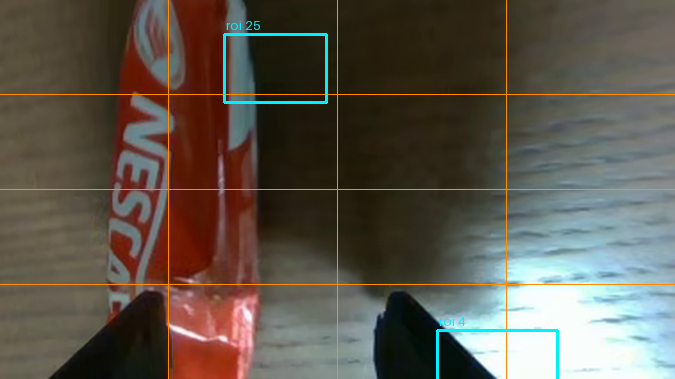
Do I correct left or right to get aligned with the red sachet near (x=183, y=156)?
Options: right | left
left
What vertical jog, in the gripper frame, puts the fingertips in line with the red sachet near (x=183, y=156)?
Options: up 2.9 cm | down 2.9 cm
up 2.9 cm
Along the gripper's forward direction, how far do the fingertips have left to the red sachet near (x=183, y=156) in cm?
0.5 cm
